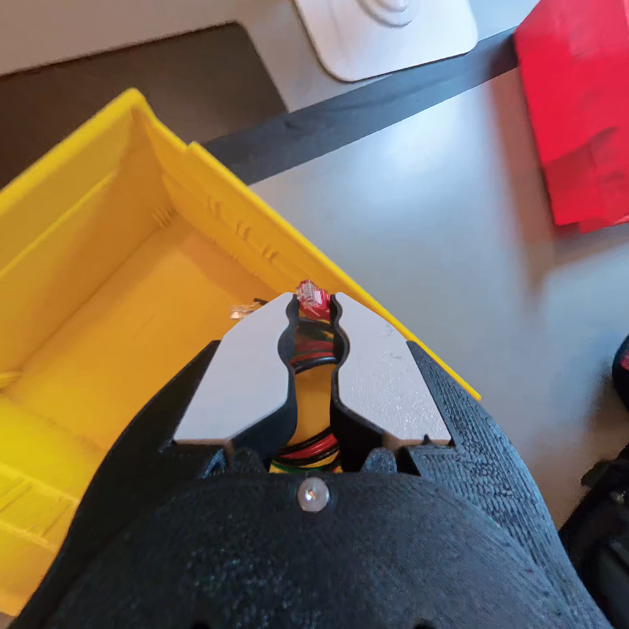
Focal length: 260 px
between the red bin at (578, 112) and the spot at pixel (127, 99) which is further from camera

red bin at (578, 112)

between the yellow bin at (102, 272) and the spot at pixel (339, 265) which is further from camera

spot at pixel (339, 265)

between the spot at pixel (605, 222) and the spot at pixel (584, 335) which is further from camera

spot at pixel (584, 335)

